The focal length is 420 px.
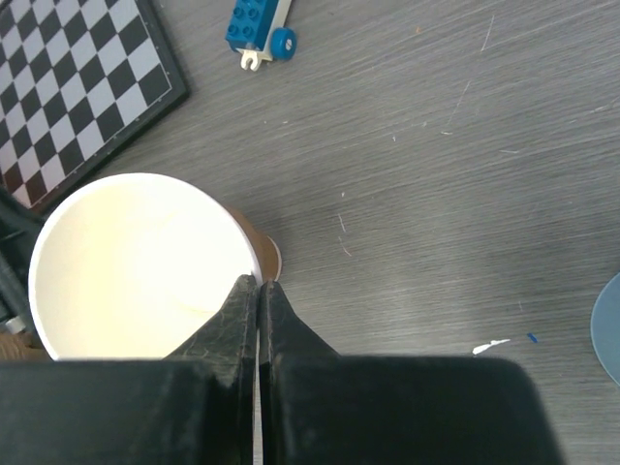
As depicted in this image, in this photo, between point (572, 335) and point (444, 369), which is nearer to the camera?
point (444, 369)

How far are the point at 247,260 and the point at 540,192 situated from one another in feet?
0.863

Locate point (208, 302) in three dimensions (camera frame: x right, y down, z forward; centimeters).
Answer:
(-4.7, 3.2, 18.8)

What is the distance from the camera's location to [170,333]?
180 mm

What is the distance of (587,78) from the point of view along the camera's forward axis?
12.46 inches

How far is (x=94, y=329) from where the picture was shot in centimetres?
16.1

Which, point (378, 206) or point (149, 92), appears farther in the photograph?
point (149, 92)

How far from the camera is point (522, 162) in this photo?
32.6 cm

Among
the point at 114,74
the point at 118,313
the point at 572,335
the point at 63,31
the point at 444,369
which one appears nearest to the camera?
the point at 444,369

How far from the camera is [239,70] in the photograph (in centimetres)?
42.1

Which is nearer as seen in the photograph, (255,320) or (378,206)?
(255,320)

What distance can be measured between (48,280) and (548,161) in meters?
0.328

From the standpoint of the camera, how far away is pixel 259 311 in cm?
11.5

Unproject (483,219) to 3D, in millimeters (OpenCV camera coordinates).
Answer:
(131, -10, 333)

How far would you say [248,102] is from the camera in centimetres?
41.5

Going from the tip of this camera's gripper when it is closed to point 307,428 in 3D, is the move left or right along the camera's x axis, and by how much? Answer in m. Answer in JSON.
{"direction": "right", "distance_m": 0.018}

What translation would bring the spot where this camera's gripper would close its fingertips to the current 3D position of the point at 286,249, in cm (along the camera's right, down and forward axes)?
(-0.5, -0.4, 24.1)

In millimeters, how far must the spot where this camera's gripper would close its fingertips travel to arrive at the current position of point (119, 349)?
68

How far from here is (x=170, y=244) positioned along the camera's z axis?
0.184 m

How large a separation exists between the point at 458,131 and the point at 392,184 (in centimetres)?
6.4

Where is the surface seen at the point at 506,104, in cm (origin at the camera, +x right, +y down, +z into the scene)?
(14.7, -9.7, 33.3)

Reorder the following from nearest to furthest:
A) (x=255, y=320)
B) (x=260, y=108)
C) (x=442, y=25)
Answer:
(x=255, y=320) < (x=442, y=25) < (x=260, y=108)

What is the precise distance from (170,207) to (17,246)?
0.494 ft

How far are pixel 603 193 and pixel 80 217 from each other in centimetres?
32.8

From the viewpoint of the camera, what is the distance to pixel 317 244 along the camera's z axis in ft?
1.244

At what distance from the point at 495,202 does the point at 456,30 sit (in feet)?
0.469

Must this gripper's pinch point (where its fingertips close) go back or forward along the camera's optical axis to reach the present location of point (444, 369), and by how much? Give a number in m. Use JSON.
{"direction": "back", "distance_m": 0.113}
